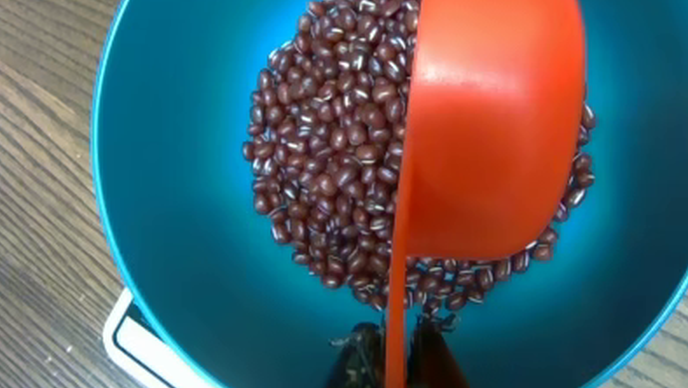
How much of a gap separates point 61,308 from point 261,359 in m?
0.151

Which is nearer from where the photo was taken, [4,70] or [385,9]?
[385,9]

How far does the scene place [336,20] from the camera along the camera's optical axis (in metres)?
0.203

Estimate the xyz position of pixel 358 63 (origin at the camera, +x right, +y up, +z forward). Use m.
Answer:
(0.005, 0.044, 0.190)

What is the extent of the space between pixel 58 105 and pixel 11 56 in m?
0.038

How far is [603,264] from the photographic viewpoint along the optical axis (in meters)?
0.166

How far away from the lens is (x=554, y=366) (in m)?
0.145

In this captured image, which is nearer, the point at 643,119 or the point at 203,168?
the point at 643,119

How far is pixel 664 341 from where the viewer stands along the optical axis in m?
0.217

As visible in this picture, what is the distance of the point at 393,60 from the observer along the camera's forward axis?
0.610ft

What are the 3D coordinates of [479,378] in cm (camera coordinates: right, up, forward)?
(3.8, -5.1, 15.8)

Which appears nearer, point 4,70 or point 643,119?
point 643,119

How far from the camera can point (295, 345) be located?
7.04 inches

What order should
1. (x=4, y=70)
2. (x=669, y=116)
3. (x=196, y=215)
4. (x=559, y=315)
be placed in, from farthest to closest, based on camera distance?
(x=4, y=70) → (x=196, y=215) → (x=559, y=315) → (x=669, y=116)

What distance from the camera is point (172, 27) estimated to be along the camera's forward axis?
6.94 inches

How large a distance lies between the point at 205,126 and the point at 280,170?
0.029 metres

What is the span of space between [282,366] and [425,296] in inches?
2.19

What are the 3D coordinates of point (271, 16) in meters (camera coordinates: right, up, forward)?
(-0.026, 0.064, 0.205)

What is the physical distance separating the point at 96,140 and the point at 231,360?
69 millimetres

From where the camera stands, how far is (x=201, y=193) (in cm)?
19.4

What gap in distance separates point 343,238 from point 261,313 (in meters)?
0.037

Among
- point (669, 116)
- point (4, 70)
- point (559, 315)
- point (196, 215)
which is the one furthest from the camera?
point (4, 70)

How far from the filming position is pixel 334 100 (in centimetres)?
19.3
